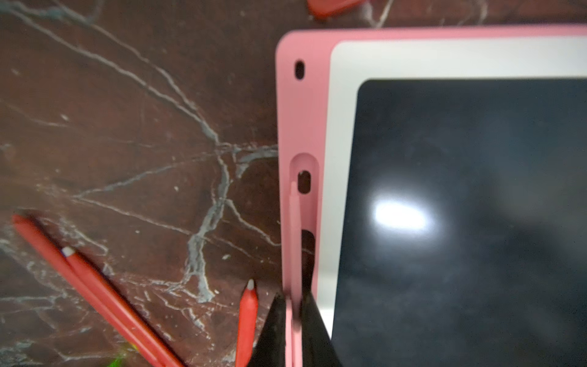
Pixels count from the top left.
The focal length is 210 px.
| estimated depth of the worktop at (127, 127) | 7 cm. |
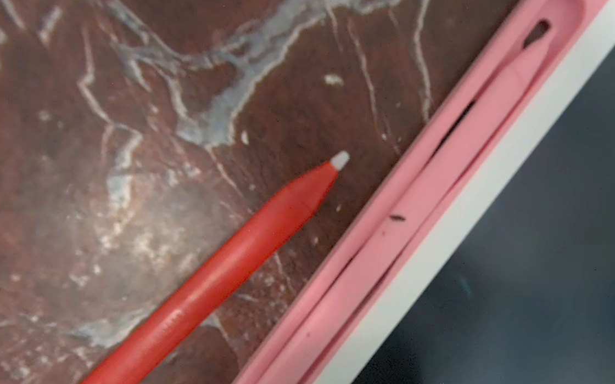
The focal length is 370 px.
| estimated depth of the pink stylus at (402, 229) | 9 cm. |
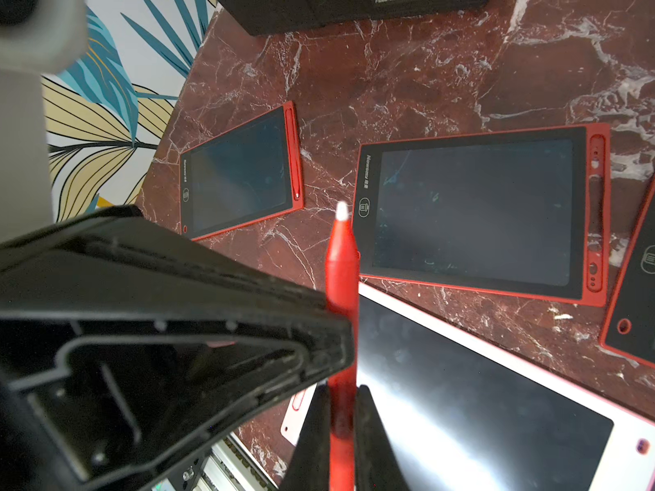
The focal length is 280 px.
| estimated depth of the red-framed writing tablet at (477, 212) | 26 cm. |
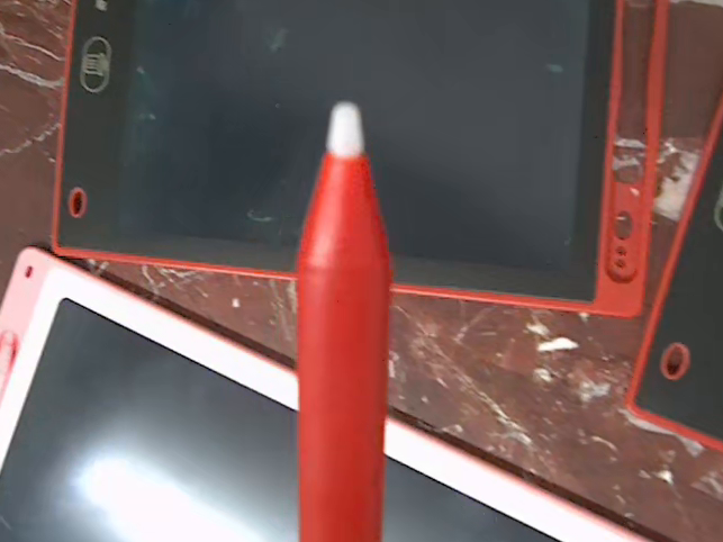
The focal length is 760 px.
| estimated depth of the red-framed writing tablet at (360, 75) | 27 cm. |
